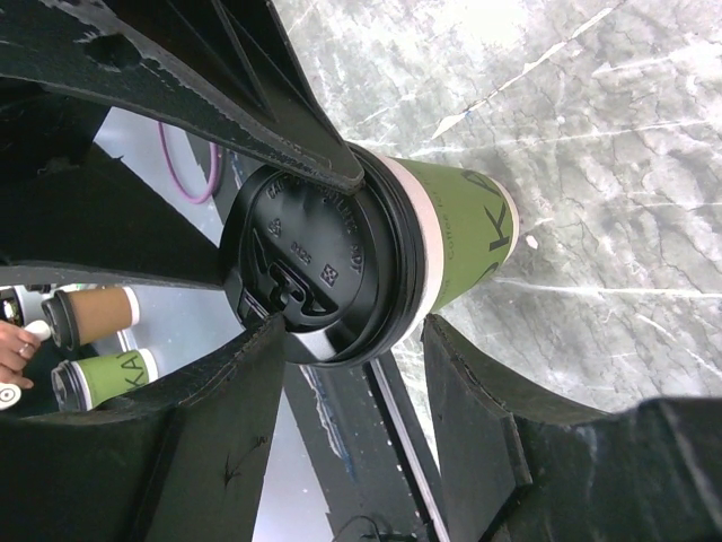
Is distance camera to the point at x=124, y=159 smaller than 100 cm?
Yep.

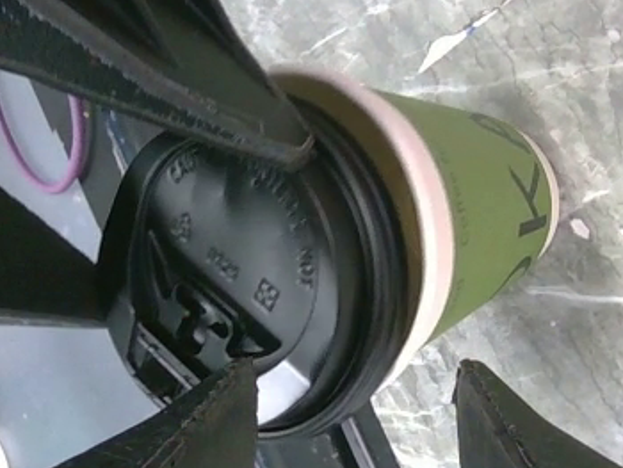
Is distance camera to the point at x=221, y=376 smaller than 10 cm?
Nope.

